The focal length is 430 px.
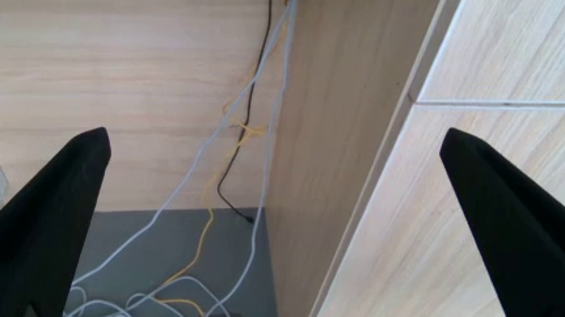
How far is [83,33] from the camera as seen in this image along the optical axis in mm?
821

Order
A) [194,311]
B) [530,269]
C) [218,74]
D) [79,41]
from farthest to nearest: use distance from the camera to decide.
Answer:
[194,311], [218,74], [79,41], [530,269]

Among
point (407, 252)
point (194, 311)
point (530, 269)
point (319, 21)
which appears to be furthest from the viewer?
point (194, 311)

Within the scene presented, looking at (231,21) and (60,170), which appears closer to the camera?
(60,170)

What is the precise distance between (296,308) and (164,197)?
512mm

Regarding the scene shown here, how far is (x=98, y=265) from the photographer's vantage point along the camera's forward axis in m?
1.10

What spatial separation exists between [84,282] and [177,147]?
418 mm

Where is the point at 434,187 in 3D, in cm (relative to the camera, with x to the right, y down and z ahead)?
(17.1, 3.4, 50.9)

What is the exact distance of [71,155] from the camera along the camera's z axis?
4.28 inches

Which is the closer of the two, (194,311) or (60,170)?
(60,170)

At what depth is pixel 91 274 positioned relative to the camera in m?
1.08

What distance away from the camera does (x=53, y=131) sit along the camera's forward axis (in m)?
0.98

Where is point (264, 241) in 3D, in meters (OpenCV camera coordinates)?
(-0.048, 0.227, 1.189)

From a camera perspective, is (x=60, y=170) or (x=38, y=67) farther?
(x=38, y=67)

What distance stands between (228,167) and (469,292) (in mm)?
628

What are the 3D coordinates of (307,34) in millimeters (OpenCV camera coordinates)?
(44, -211, 758)

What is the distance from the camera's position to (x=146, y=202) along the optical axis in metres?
1.20

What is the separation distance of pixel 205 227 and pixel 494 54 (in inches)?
37.01

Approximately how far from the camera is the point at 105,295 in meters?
1.05

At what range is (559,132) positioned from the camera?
465 millimetres

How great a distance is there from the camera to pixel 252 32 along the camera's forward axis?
86.6 cm

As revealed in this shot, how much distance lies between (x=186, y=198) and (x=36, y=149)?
0.40 m

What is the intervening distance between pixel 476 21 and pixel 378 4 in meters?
0.14
